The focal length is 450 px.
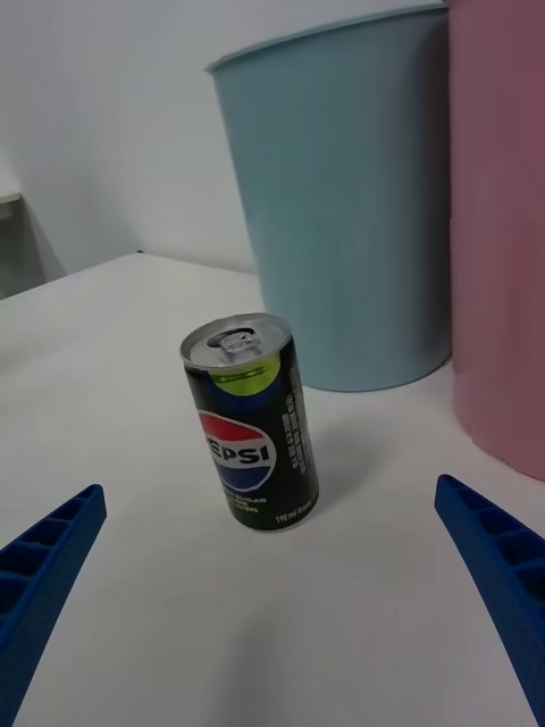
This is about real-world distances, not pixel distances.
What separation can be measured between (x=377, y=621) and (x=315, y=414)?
152mm

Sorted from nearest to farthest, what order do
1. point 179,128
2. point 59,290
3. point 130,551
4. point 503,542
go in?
point 503,542 < point 130,551 < point 179,128 < point 59,290

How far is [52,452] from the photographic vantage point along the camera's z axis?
0.334 meters

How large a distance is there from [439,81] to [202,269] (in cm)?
49.0

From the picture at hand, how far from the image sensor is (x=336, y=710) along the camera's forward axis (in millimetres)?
159

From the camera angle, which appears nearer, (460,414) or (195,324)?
(460,414)

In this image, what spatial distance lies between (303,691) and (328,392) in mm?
201

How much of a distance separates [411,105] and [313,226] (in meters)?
0.082

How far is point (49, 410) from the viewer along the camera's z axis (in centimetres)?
39.0

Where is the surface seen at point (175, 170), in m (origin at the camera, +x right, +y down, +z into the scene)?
(-0.136, -0.289, 0.655)

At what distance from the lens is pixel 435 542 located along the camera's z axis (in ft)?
0.691

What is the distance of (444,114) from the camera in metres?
0.246

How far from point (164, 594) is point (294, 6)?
47.0 cm

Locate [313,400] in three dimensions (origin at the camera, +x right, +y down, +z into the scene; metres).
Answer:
(0.034, 0.025, 0.331)

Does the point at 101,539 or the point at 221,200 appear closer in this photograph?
the point at 101,539

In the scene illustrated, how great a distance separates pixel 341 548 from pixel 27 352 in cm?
45.1

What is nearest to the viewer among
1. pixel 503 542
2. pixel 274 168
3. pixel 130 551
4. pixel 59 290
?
pixel 503 542

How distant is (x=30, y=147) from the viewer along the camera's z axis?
43.28 inches

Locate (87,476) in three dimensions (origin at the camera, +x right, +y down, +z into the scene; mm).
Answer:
(-122, 74, 301)

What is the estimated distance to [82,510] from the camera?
0.127m

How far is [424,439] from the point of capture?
0.898 ft

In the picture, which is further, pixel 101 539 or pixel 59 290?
pixel 59 290

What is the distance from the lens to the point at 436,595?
188 millimetres
